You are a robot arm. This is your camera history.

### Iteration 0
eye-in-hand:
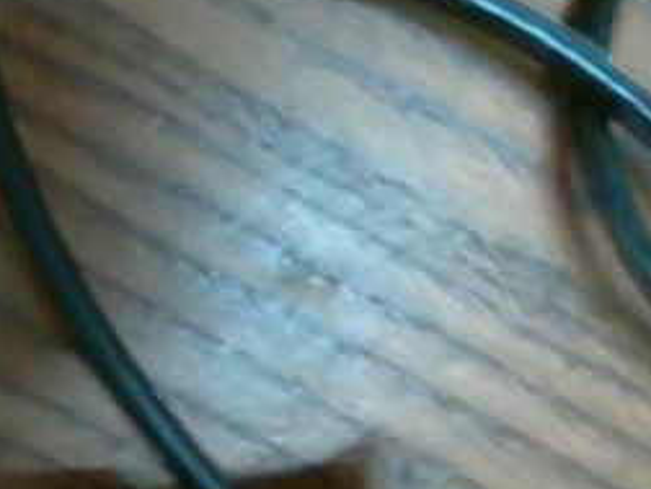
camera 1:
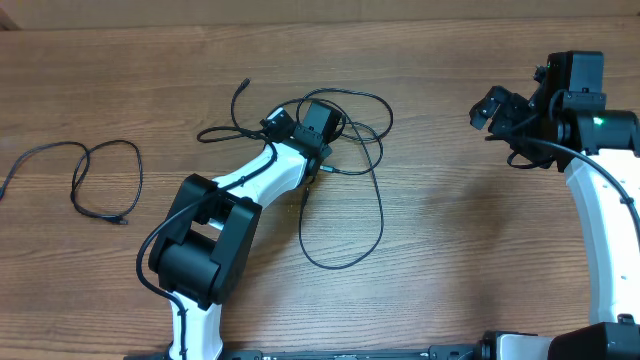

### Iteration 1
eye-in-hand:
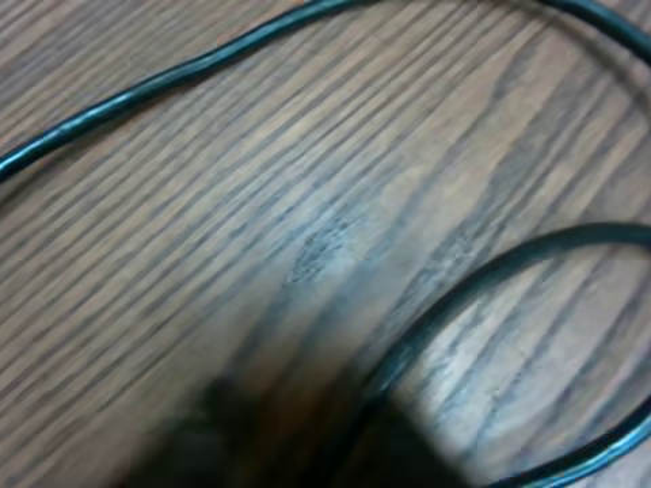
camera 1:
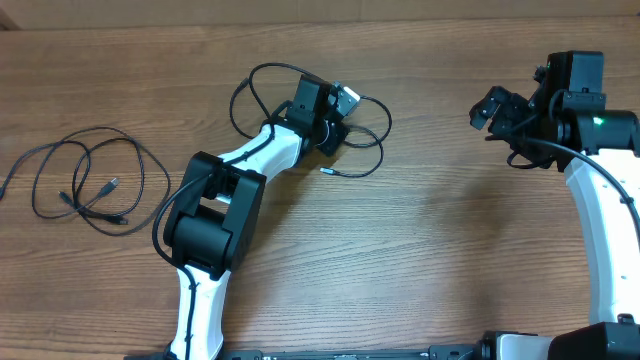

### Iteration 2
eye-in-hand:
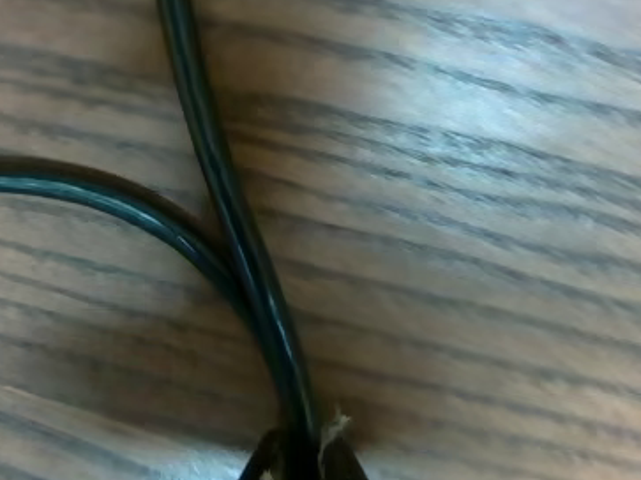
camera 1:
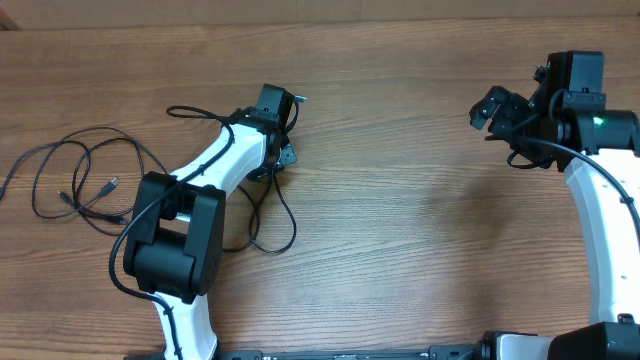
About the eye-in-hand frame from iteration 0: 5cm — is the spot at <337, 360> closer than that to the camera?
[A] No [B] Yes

[A]

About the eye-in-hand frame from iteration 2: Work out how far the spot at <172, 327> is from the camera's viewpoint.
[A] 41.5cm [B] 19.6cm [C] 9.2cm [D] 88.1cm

[C]

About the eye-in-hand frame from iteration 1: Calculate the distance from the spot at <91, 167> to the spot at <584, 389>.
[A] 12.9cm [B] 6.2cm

[A]

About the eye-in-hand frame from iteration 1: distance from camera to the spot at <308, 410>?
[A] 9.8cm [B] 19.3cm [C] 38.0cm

[A]

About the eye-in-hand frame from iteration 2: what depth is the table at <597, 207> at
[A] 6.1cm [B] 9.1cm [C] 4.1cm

[B]

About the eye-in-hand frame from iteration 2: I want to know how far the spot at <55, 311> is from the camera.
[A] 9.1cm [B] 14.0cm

[A]

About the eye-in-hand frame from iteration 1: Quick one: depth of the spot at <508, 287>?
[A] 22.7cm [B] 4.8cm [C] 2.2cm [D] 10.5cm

[D]

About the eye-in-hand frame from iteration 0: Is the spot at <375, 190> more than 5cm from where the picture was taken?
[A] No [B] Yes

[B]

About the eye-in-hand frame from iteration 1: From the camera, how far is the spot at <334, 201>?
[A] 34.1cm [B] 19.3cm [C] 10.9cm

[C]

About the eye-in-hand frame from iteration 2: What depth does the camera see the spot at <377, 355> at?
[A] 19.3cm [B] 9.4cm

[B]

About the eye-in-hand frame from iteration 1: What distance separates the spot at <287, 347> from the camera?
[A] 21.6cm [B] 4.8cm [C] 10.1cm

[C]

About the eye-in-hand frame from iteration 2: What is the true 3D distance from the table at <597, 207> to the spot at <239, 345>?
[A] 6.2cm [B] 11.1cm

[A]

